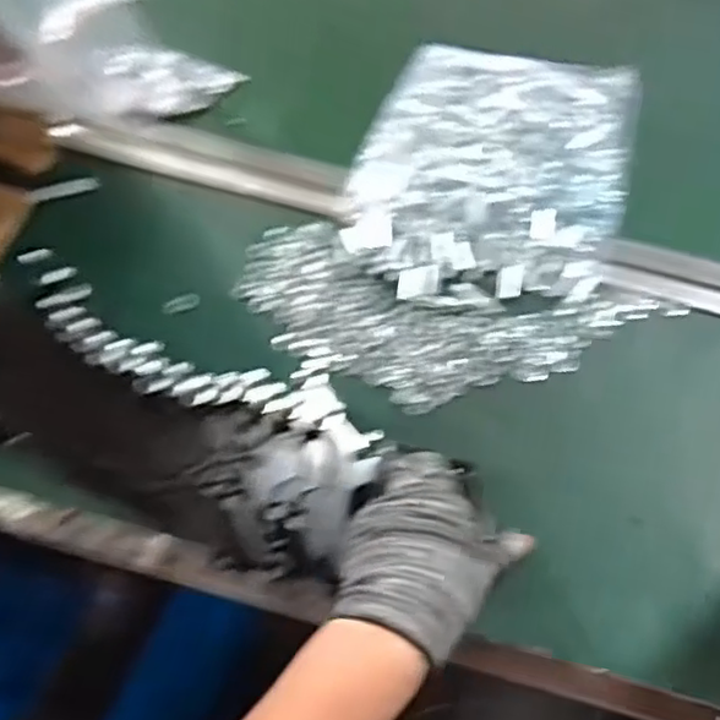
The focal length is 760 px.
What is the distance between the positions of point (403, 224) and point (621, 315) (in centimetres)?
17.7

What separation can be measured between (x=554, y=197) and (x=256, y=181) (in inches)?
9.42

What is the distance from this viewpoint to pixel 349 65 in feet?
4.81

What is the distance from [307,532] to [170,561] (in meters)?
0.10

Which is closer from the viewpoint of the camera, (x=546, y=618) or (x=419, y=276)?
(x=546, y=618)

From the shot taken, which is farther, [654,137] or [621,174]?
[654,137]

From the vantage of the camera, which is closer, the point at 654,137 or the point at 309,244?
the point at 309,244

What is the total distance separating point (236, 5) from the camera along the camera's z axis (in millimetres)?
1427

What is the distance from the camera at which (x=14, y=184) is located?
2.231 ft

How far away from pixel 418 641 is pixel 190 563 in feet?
0.67

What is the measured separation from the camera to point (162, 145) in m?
0.69

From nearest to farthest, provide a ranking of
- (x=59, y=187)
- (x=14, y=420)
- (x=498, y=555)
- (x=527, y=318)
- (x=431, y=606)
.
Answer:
(x=431, y=606), (x=498, y=555), (x=527, y=318), (x=14, y=420), (x=59, y=187)

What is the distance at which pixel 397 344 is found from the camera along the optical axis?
0.56 m

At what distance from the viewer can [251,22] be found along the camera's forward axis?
1449 mm

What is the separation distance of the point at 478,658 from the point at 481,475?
0.12 meters

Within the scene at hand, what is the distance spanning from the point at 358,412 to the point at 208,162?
0.874 feet

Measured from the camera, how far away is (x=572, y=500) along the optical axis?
48.6 centimetres

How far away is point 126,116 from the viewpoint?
27.03 inches

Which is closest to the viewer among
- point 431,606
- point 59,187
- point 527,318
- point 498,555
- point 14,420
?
point 431,606

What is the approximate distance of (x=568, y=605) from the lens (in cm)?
45.8

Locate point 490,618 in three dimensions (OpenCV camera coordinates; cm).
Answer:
(8.4, 16.6, 46.5)

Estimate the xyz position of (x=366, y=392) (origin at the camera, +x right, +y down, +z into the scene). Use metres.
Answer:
(0.011, 0.024, 0.542)

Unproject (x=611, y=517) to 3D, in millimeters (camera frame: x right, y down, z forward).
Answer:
(169, 105, 476)
